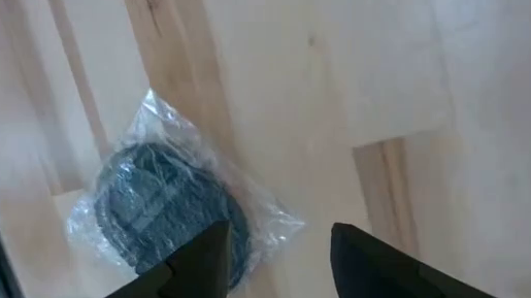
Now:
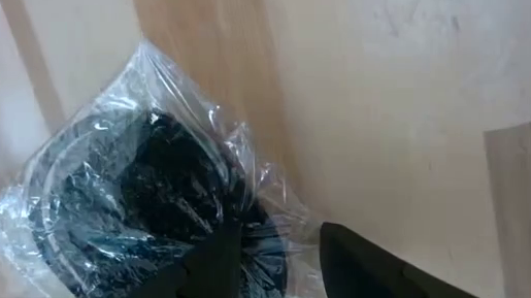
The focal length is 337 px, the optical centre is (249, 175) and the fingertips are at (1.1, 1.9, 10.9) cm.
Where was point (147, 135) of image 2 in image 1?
[159, 161]
